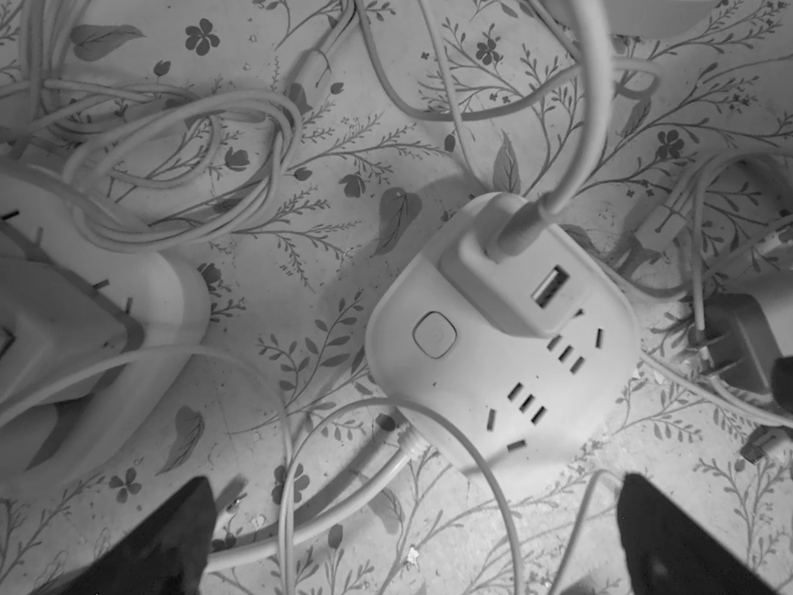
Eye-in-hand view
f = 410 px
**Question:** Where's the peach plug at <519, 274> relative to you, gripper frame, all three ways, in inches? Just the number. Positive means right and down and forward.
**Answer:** [1, -1, 2]

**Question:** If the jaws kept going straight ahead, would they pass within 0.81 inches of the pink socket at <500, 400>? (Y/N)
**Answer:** N

